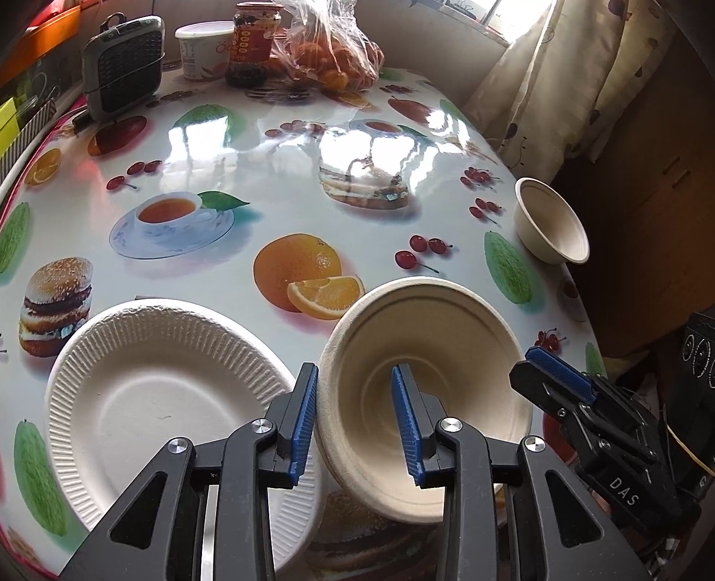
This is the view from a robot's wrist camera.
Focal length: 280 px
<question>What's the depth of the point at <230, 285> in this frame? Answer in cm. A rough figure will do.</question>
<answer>Roughly 18 cm.</answer>
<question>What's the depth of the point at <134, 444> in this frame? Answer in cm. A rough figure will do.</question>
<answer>Roughly 11 cm.</answer>
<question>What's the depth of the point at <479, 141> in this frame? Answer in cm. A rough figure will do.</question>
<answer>Roughly 41 cm.</answer>
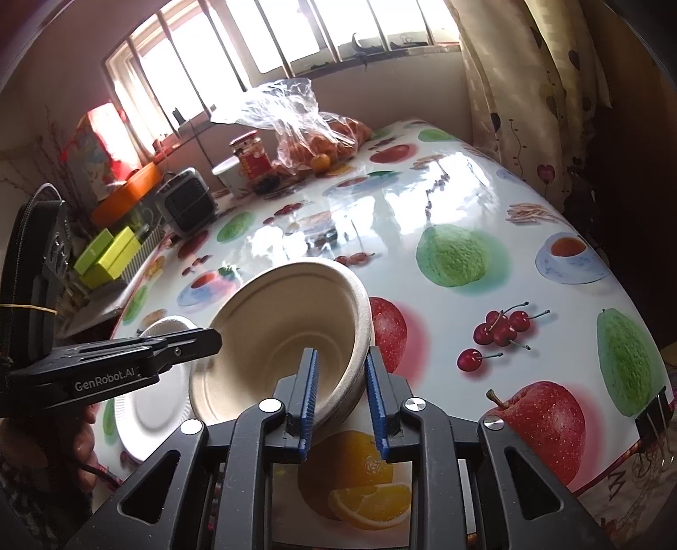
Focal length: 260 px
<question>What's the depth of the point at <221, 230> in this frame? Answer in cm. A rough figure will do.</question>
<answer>Roughly 46 cm.</answer>
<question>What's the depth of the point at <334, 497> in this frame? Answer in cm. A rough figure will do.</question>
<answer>Roughly 13 cm.</answer>
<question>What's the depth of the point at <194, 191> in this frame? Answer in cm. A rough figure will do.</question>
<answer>Roughly 48 cm.</answer>
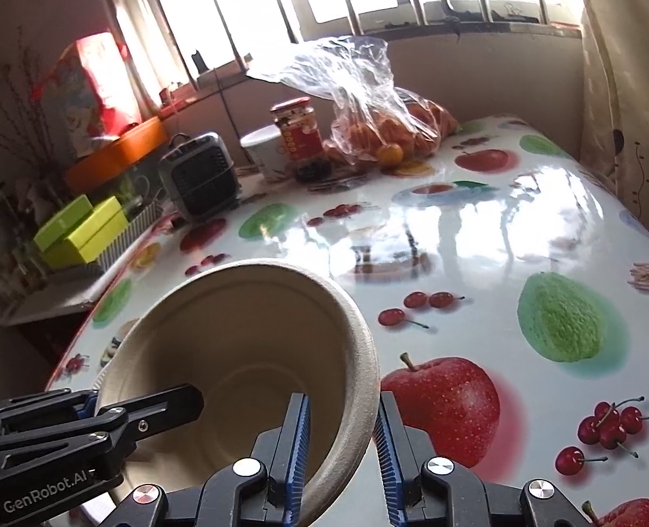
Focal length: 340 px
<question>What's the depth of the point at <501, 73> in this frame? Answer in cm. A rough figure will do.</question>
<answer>Roughly 56 cm.</answer>
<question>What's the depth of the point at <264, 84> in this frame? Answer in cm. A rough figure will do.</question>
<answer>Roughly 71 cm.</answer>
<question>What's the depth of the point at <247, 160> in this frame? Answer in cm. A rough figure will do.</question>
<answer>Roughly 82 cm.</answer>
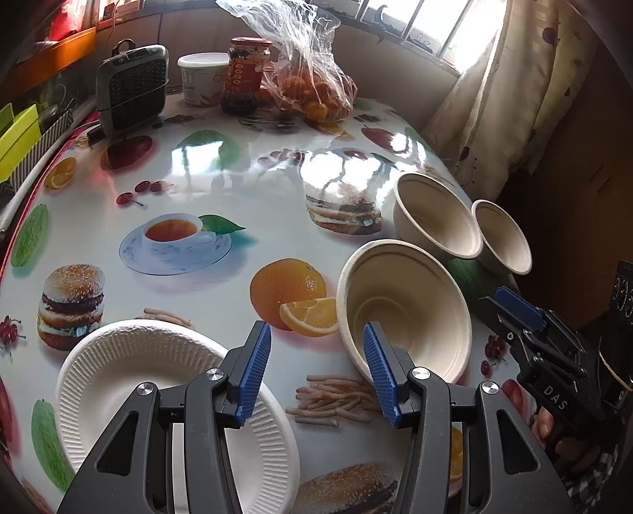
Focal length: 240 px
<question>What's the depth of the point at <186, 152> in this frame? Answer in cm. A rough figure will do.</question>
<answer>Roughly 25 cm.</answer>
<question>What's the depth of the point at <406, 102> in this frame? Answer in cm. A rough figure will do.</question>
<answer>Roughly 58 cm.</answer>
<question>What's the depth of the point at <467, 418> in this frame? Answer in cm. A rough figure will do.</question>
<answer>Roughly 6 cm.</answer>
